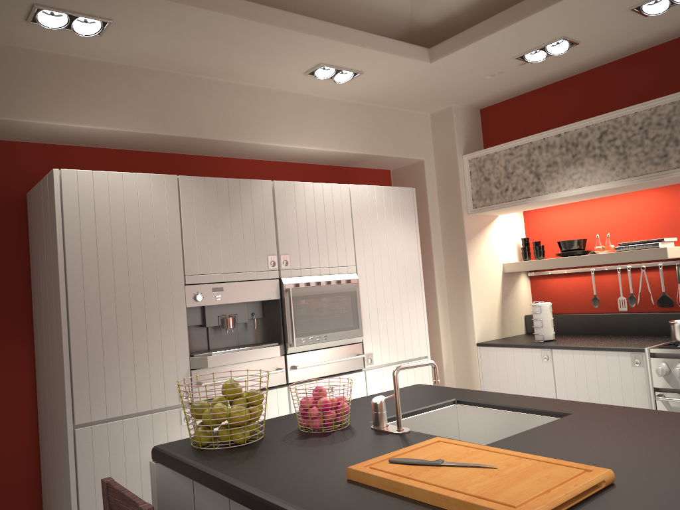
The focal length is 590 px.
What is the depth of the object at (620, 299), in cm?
473.3
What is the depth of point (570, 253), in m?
4.827
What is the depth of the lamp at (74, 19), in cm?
295.8
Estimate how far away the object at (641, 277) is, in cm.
451.0
